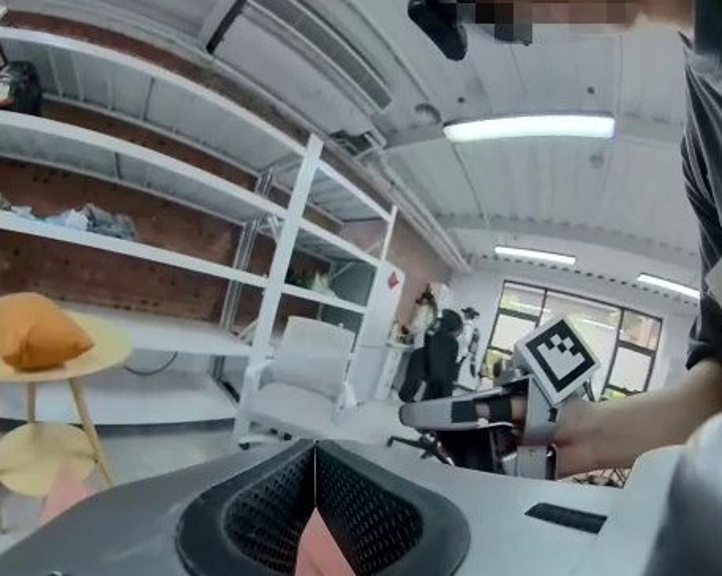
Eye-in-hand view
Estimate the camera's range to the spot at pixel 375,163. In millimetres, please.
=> Approximately 2501 millimetres.
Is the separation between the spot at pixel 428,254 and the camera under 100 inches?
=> nope
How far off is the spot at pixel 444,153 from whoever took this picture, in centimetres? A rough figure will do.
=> 258 centimetres from the camera.
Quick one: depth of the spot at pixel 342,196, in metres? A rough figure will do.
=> The depth is 1.92 metres.
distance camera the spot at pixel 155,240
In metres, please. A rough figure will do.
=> 1.25 metres or so.
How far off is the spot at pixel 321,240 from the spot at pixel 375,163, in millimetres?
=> Looks like 1282 millimetres.
